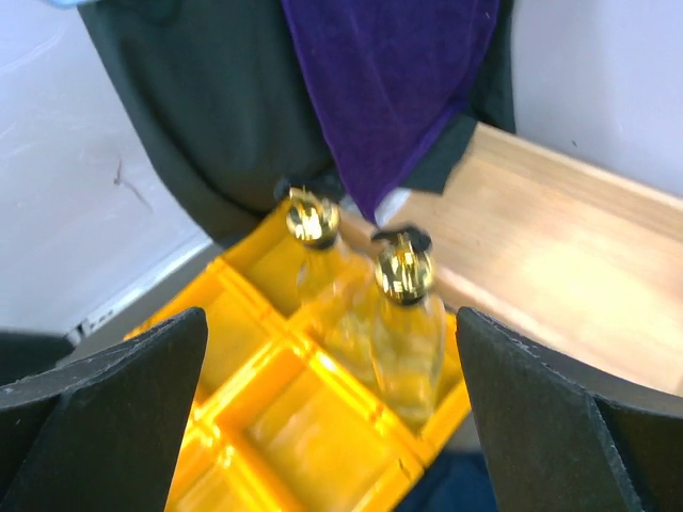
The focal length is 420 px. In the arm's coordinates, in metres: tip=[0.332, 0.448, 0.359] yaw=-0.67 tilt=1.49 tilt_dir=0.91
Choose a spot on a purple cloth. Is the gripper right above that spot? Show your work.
Purple cloth: at (390, 66)
Where the gripper would land: (389, 468)
Gap right in the picture ≈ 0.038 m
Gap up in the picture ≈ 0.330 m
Picture right, in the arm's axes = (cos(yaw), sin(yaw)) = (cos(-0.67), sin(-0.67)) = (0.784, -0.621)
Picture up, in the arm's axes = (-sin(yaw), cos(yaw)) = (0.621, 0.784)
Move = gap right * picture right + gap up * picture up = 0.038 * (0.784, -0.621) + 0.330 * (0.621, 0.784) = (0.235, 0.235) m
Goal = tip + move = (0.332, 0.448) + (0.235, 0.235) = (0.567, 0.683) m
Distance to move = sqrt(0.235^2 + 0.235^2) = 0.332 m
Lined up (within 0.02 m)? 0.332 >= 0.02, so no
